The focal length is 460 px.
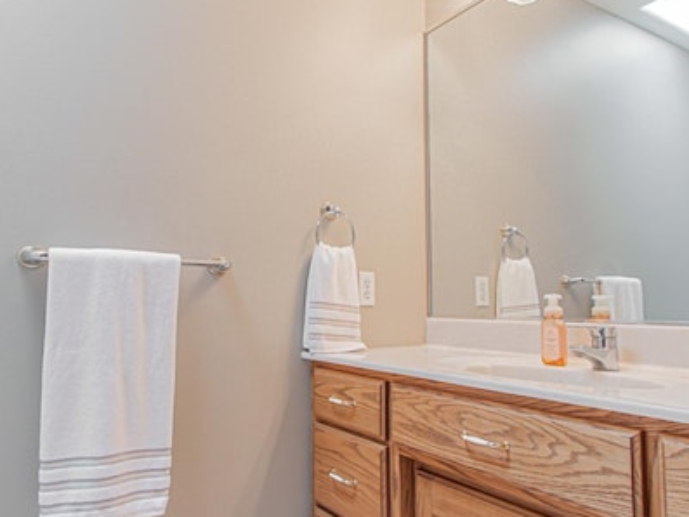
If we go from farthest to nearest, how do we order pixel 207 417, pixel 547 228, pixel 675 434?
pixel 547 228
pixel 207 417
pixel 675 434

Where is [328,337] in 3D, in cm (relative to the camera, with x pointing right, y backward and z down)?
(-6, -138, 24)

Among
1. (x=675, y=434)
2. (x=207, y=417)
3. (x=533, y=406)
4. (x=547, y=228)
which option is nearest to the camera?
(x=675, y=434)

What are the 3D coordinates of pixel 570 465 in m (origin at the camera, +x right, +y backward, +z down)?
(0.36, -0.82, 0.34)

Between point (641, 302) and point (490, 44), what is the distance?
970mm

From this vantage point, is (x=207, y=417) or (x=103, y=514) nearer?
(x=103, y=514)

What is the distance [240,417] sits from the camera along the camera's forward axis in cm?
128

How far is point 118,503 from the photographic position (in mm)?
969

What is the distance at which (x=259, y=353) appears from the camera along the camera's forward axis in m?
1.33

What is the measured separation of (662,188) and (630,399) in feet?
2.48

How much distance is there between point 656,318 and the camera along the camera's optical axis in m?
1.30

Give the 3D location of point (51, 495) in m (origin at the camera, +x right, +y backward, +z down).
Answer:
(-0.64, -0.89, 0.52)

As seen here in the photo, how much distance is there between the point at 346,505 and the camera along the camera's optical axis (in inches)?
49.6

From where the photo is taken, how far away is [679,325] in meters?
1.27

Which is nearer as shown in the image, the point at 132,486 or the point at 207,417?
the point at 132,486

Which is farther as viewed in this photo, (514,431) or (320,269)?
(320,269)

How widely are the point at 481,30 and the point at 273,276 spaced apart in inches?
45.0

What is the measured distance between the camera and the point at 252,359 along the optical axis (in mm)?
1317

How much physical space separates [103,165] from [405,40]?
123 centimetres

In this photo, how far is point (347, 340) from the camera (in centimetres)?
143

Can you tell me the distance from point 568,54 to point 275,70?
0.88 meters

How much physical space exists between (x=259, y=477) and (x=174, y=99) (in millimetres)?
1109

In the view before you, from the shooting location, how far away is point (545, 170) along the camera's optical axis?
5.14ft
